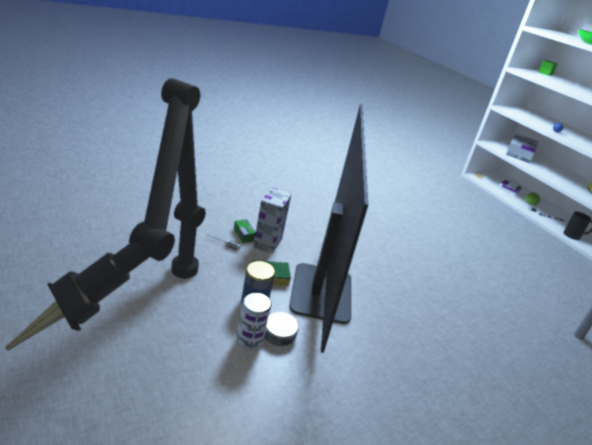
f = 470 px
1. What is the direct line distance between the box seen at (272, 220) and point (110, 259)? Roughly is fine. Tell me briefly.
Estimated: 0.6 m.
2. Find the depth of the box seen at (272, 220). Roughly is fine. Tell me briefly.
Looks like 1.4 m.
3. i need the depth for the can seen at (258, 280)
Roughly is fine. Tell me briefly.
Roughly 1.2 m from the viewpoint.
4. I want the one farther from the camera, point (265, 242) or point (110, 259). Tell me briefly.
Looks like point (265, 242).
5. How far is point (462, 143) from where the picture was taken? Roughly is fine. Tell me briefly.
Around 2.7 m.
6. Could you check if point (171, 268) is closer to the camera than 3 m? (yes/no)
yes
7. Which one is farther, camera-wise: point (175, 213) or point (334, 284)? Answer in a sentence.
Point (175, 213) lies farther out.
